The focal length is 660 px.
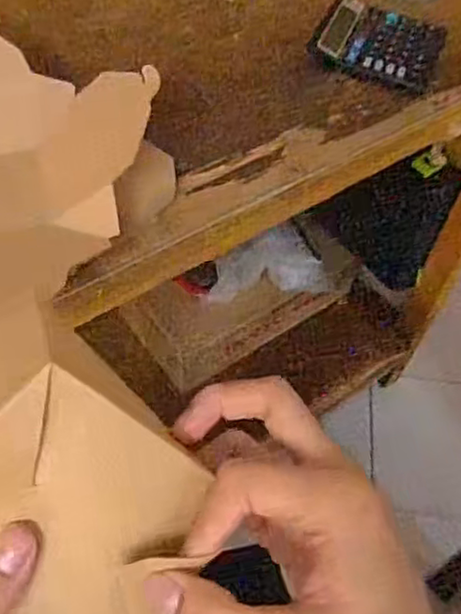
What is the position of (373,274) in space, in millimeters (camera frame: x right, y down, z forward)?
(256, -58, 1199)

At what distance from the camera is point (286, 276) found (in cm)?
118.2

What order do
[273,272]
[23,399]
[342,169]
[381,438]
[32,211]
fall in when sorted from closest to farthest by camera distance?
[23,399], [32,211], [342,169], [273,272], [381,438]

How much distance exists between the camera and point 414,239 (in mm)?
1100

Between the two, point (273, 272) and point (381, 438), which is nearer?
point (273, 272)

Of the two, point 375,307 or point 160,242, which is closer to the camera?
point 160,242

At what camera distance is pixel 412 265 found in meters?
1.136

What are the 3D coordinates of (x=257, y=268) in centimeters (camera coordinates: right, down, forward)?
(4.7, -6.7, 115.0)

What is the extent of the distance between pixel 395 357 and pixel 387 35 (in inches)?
27.24

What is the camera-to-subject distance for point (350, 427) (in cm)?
131.2

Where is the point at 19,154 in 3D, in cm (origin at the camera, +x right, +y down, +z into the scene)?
(-17.2, -12.4, 53.6)

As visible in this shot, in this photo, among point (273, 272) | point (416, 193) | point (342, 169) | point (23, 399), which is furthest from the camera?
point (273, 272)

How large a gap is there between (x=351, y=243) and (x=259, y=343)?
0.241m

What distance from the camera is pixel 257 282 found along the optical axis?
3.803 feet

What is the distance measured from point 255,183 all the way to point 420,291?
668 millimetres

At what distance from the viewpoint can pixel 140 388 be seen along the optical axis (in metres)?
1.156

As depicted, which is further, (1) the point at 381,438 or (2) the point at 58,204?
(1) the point at 381,438

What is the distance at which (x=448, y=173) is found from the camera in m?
0.984

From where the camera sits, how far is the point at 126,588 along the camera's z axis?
0.809ft

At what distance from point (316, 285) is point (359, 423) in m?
0.297

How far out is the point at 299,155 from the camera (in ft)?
1.942

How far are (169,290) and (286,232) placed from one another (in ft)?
0.746

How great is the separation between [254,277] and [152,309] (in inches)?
7.34
